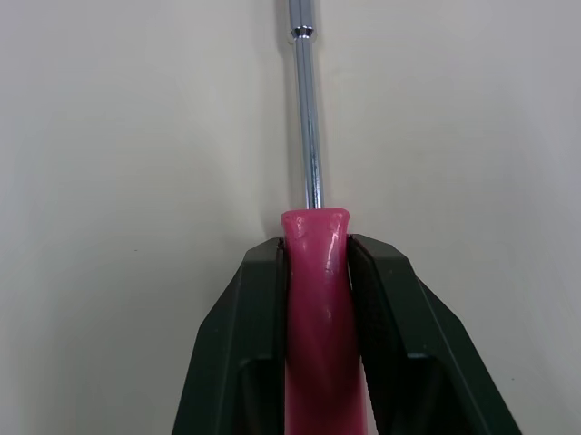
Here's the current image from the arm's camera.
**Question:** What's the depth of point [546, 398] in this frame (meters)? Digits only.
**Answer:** 0.095

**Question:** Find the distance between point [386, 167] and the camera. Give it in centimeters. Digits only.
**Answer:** 10.5

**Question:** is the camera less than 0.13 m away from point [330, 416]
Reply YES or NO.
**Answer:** YES

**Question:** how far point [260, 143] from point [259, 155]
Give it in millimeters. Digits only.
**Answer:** 4

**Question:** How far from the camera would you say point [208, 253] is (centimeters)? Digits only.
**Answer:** 10.3

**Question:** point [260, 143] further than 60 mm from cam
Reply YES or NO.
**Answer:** YES

